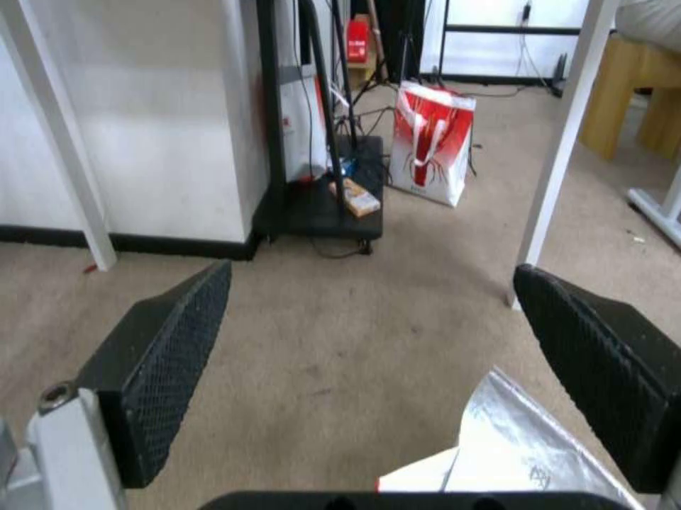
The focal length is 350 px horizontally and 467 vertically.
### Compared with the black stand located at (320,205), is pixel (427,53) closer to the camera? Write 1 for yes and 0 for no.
0

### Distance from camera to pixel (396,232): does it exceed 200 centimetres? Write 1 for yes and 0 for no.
0

